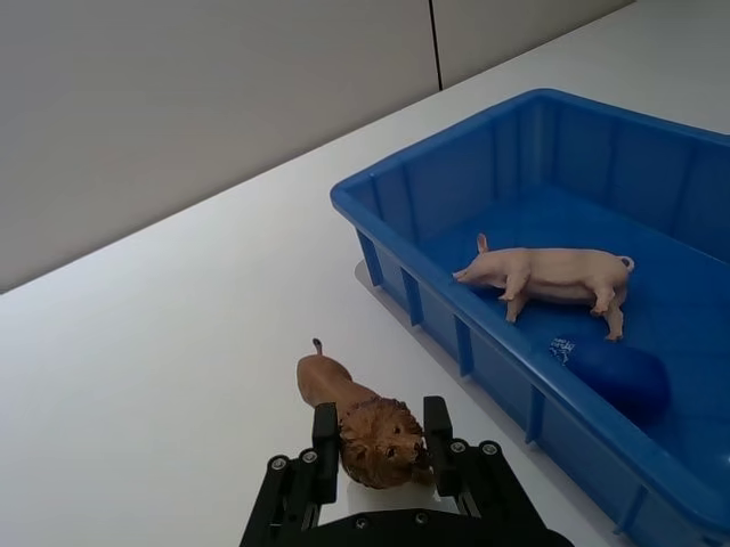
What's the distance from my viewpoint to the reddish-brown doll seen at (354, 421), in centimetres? I'd estimate 16.6 cm.
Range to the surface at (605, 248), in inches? It's 11.1 in away.
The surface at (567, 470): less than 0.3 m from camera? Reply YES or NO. YES.
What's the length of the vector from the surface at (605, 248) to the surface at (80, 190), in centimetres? Roughly 42.5 cm in a straight line.
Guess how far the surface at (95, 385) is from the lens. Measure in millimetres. Roughly 289 mm from the viewpoint.
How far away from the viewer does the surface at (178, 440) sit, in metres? 0.246 m or so.
